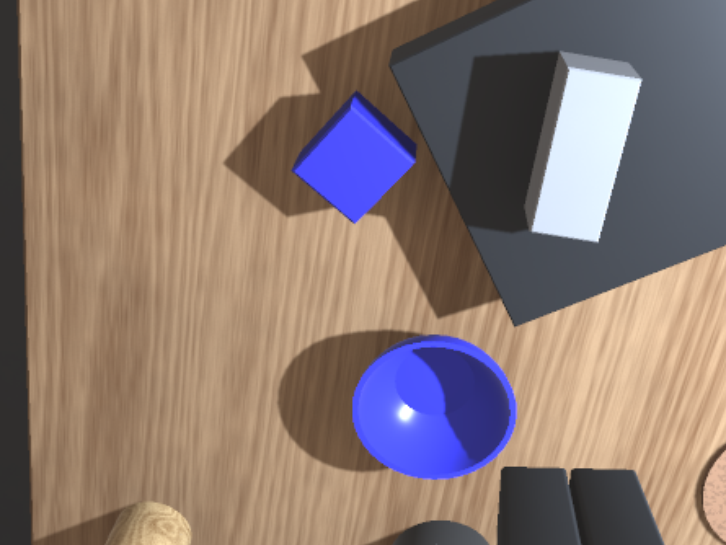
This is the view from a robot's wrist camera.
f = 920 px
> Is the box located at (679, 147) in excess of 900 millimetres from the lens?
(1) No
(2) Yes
1
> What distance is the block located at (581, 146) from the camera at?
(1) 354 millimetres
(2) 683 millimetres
1
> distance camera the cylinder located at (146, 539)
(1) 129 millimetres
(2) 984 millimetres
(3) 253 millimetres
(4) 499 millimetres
4
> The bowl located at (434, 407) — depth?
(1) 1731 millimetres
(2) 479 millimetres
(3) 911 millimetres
2
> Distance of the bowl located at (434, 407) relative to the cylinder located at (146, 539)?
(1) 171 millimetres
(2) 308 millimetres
1
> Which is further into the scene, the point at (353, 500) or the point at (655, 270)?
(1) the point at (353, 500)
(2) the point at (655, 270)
1
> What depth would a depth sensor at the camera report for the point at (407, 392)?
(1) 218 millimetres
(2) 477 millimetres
2
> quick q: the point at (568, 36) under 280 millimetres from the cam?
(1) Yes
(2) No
2
